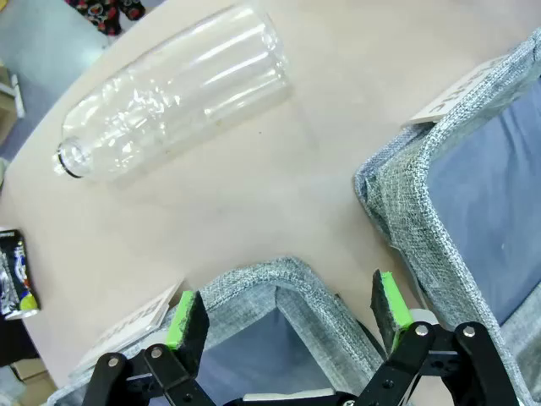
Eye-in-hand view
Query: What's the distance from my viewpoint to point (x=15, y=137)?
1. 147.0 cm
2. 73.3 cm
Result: 1.
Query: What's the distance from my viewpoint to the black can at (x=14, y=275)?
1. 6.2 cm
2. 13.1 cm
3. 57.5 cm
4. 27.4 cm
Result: 4.
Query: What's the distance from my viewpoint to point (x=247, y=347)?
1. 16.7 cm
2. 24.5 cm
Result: 2.
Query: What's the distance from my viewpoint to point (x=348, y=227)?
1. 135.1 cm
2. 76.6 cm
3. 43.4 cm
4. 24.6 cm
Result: 4.
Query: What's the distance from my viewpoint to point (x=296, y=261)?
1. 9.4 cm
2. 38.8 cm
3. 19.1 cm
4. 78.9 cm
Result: 3.
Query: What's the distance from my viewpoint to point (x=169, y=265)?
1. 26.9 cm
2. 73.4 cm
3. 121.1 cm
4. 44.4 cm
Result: 1.
